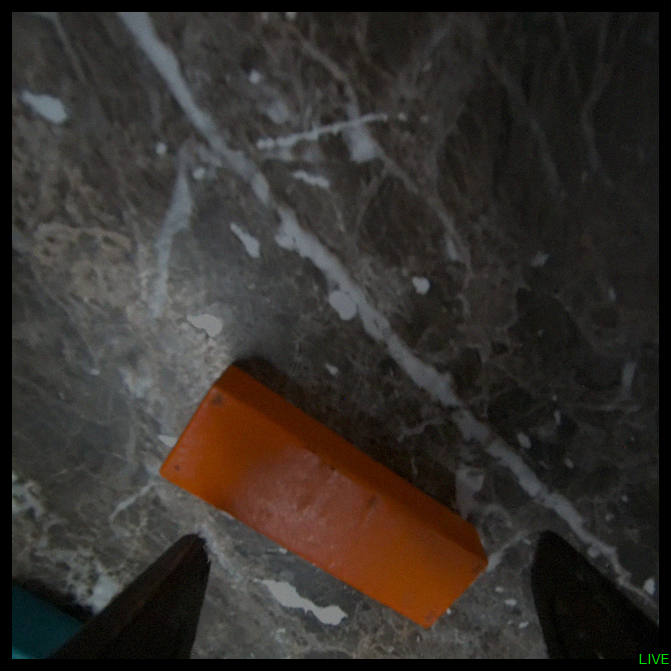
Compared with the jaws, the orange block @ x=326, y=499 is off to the left.
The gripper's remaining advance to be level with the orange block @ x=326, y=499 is 0.6 centimeters.
